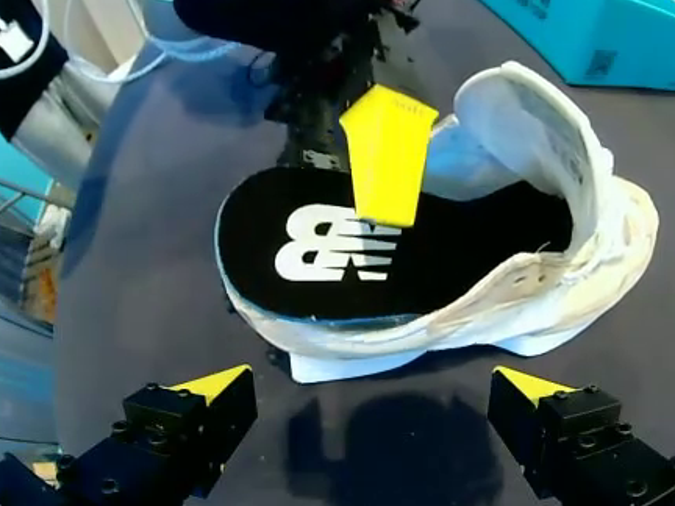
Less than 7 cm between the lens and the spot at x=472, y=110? no
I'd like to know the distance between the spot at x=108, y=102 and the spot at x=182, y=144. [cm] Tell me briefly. Around 30 cm, point to point.
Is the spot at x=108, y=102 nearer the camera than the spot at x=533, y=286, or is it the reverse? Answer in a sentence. The spot at x=533, y=286 is closer.
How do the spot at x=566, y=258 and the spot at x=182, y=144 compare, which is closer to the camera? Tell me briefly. The spot at x=566, y=258, I think.
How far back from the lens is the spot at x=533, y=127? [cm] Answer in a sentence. That's 10 cm.
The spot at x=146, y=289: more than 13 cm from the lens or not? yes
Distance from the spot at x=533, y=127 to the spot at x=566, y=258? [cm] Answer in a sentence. It comes to 5 cm.
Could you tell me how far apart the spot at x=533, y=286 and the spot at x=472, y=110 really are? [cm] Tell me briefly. Looks like 7 cm.
